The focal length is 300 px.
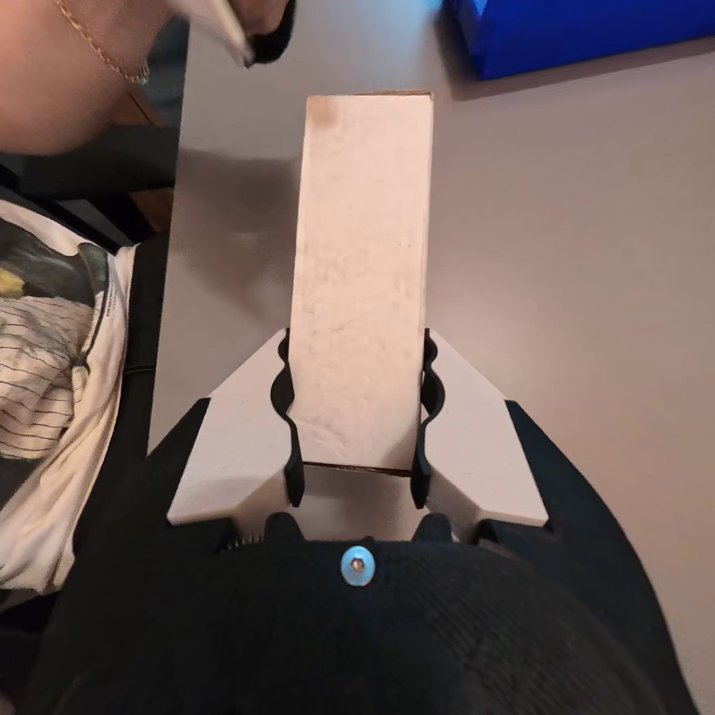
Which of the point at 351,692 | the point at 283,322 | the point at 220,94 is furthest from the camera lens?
the point at 220,94

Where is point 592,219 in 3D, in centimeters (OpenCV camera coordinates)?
(19.1, -11.2, 24.3)

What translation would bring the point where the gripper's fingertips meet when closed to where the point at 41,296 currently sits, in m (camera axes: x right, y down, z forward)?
(-0.288, -0.041, 0.121)

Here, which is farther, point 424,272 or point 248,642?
point 424,272

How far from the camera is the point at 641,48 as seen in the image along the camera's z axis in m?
0.28

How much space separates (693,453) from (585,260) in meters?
0.15

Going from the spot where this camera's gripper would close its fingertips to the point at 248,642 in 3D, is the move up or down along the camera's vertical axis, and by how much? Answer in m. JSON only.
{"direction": "down", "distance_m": 0.054}

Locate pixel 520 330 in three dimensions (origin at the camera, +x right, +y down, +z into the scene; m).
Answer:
(0.122, -0.021, 0.226)

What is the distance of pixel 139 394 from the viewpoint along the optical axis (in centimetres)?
30.6

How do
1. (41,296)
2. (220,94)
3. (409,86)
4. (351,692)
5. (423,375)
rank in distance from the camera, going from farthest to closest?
(220,94)
(409,86)
(41,296)
(423,375)
(351,692)

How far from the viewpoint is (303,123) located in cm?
30.6

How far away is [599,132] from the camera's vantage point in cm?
26.5

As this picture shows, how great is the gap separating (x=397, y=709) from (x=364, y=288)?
107mm

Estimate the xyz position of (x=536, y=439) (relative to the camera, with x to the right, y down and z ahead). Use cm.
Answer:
(4.6, 2.1, 7.7)

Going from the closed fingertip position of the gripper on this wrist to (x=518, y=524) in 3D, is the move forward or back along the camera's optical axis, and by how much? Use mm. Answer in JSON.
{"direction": "back", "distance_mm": 93}

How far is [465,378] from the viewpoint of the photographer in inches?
3.88

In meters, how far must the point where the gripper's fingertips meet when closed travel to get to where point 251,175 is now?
0.24

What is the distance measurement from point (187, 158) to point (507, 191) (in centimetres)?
31.5

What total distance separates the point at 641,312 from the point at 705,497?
0.408ft

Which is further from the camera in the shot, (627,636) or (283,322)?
(283,322)

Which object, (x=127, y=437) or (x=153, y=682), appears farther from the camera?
(x=127, y=437)

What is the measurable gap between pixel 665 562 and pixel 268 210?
1.267 ft

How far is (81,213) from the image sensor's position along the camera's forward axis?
43.6 centimetres

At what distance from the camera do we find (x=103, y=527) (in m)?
0.06

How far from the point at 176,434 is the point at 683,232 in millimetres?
356

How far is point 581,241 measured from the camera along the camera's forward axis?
0.24 metres

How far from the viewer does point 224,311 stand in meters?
0.26
